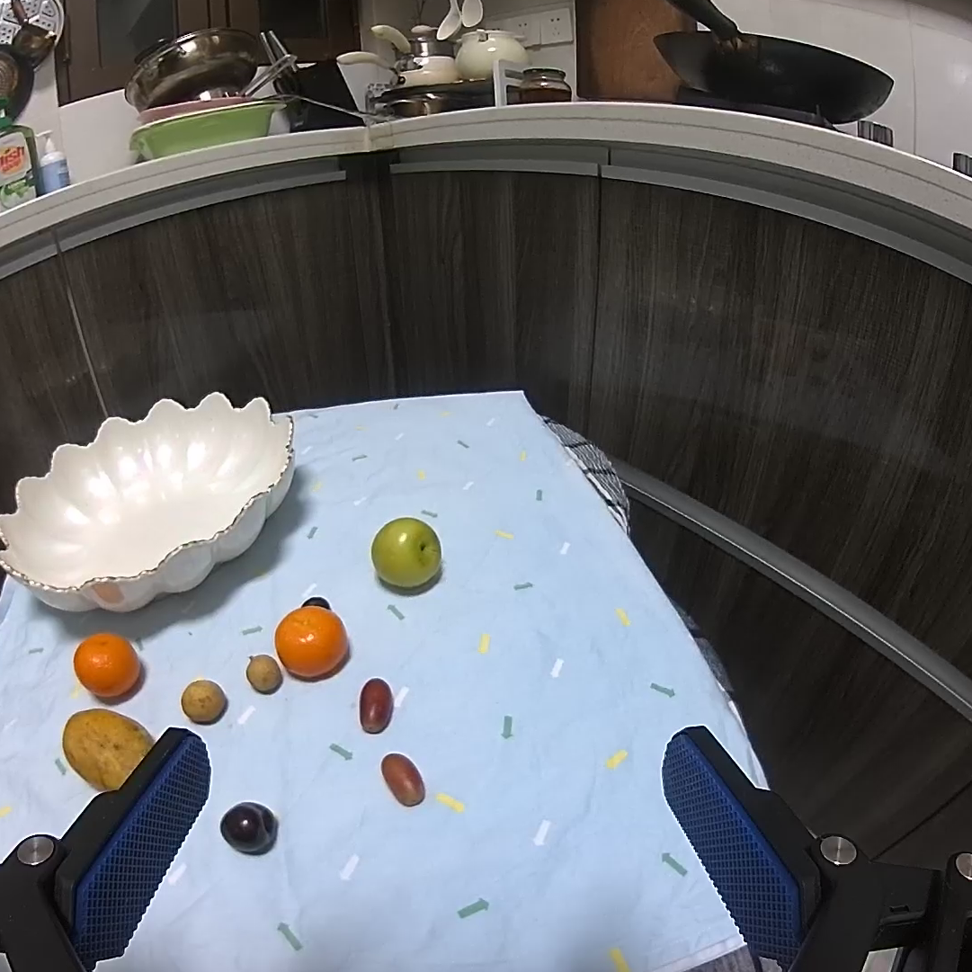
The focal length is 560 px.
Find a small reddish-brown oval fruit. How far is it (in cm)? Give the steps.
Pixel: (374, 707)
Edges: (376, 678), (376, 733)
Span in pixels = 733 - 678 = 55 px
Real span: about 3.2 cm
Distance from the camera = focal length * real span / span in pixels = 560 * 3.2 / 55 = 32.6 cm
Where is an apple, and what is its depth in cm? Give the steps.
Pixel: (405, 548)
Edges: (371, 552), (441, 552)
Span in pixels = 441 - 371 = 70 px
Real span: about 4.7 cm
Distance from the camera = focal length * real span / span in pixels = 560 * 4.7 / 70 = 37.6 cm
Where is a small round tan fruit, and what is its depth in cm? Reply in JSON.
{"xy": [204, 699], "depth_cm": 30.5}
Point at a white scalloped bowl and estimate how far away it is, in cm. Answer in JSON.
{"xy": [135, 512], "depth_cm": 47.9}
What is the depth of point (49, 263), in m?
0.445
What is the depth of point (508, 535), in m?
0.427
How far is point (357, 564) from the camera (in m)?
0.417
